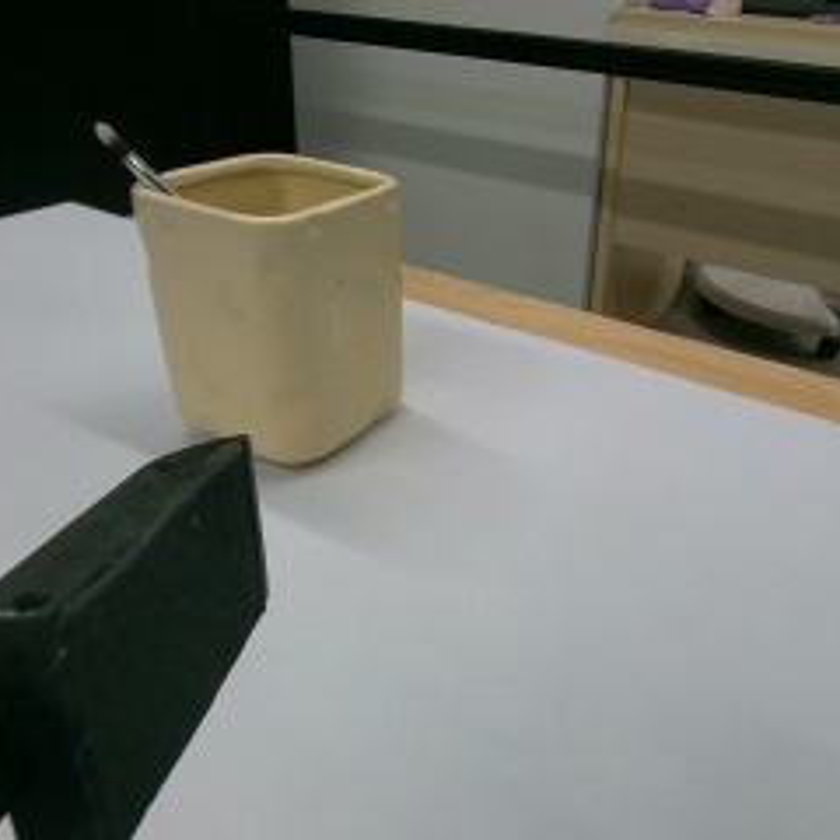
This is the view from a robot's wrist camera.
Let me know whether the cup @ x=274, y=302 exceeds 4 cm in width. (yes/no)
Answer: yes
